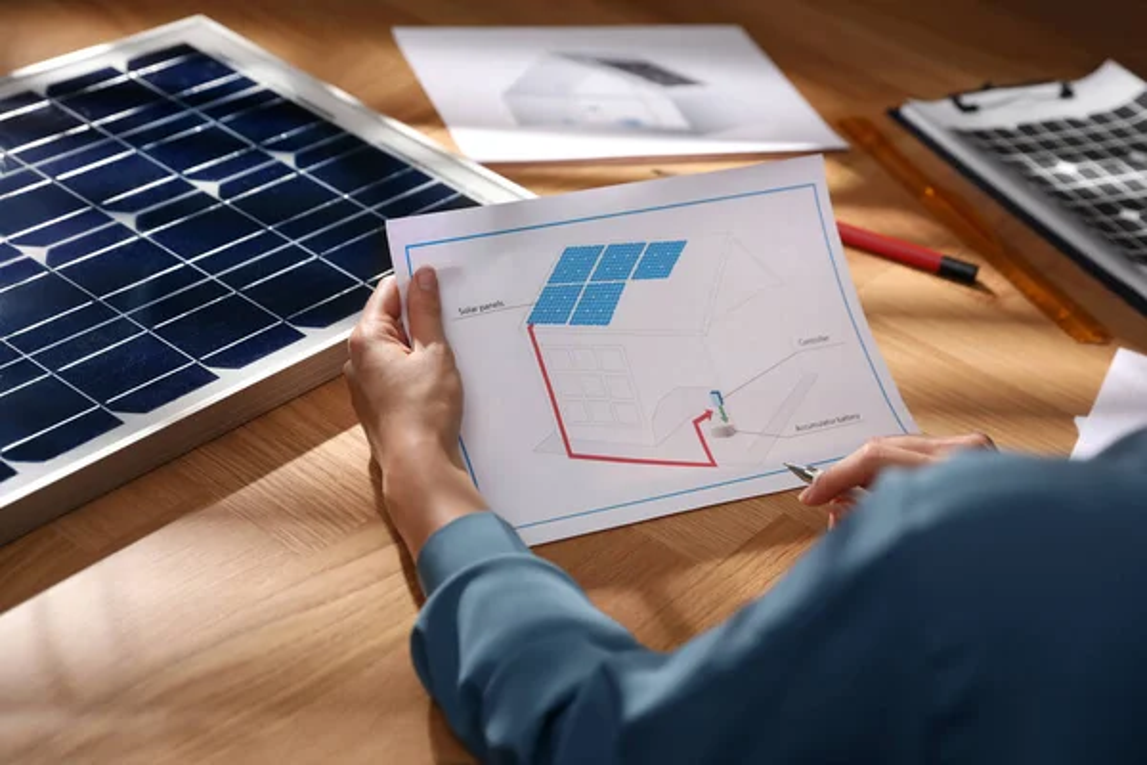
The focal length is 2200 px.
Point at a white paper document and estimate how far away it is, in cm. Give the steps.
Location: (652, 345)
Edge pixels: (454, 349), (870, 337)
Apparent size = sqrt((870 - 454)**2 + (349 - 337)**2) = 416 px
Actual size ~ 28.0 cm
Distance = focal length * actual size / apparent size = 2200 * 28.0 / 416 = 148.1 cm
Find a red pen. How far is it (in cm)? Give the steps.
Location: (908, 253)
Edge pixels: (838, 228), (973, 276)
Apparent size = sqrt((973 - 838)**2 + (276 - 228)**2) = 143 px
Actual size ~ 11.0 cm
Distance = focal length * actual size / apparent size = 2200 * 11.0 / 143 = 169.2 cm
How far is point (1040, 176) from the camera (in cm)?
179.6
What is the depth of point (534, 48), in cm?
192.0
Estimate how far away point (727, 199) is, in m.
1.547
